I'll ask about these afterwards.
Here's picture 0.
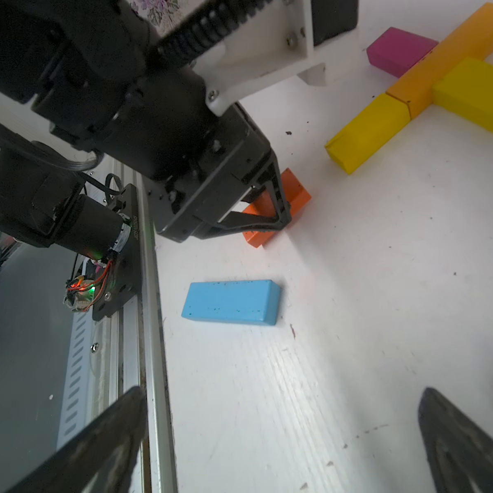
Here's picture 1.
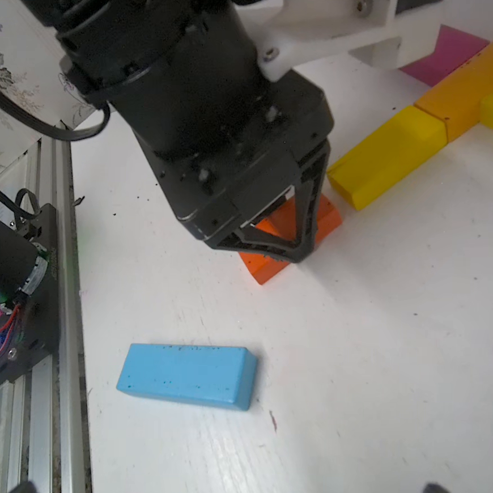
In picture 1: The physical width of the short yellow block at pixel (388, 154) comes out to 3 cm.
